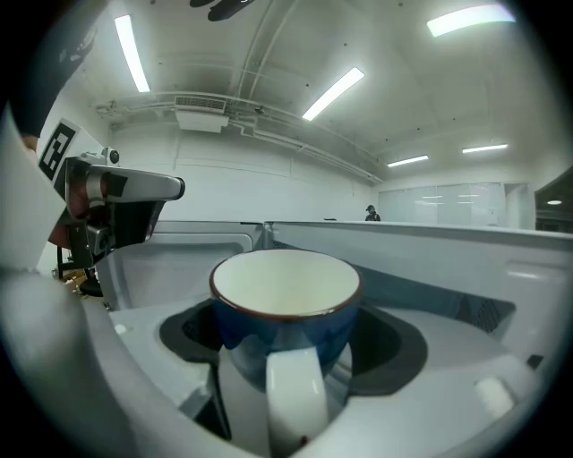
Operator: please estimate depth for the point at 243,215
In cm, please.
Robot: 297.7 cm
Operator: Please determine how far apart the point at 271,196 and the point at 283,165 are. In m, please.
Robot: 0.884 m
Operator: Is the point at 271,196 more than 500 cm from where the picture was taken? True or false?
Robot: False
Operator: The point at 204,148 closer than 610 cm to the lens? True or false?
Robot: True
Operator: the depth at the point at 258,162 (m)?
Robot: 3.022 m
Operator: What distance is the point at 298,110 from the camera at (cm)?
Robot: 269.7 cm
